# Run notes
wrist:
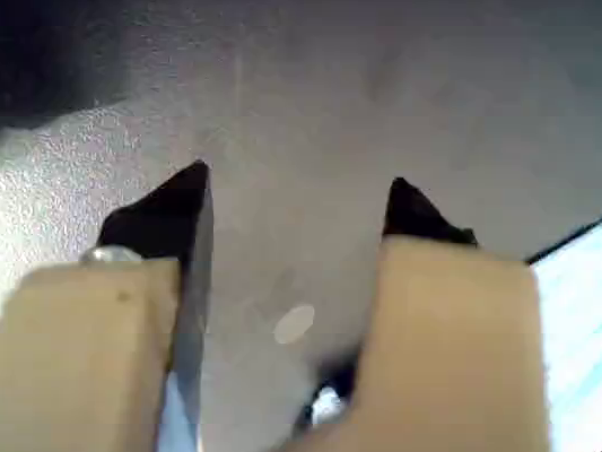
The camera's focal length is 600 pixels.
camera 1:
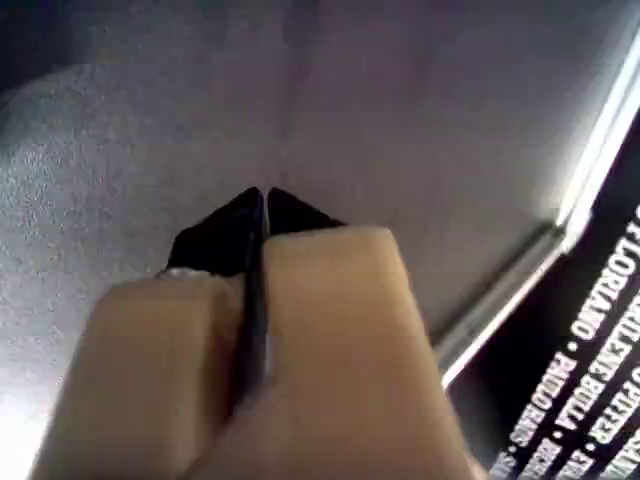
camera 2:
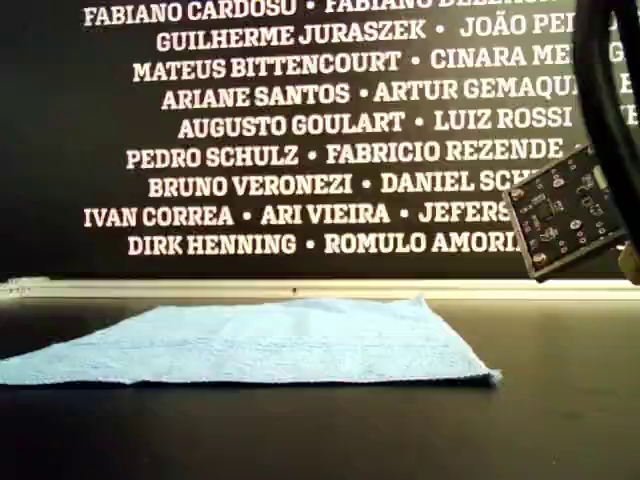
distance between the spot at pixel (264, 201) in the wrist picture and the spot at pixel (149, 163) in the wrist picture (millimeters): 35
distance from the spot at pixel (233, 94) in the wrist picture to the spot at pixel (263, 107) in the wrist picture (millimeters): 9
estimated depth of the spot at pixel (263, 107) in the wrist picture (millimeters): 138
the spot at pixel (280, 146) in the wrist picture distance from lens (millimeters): 147
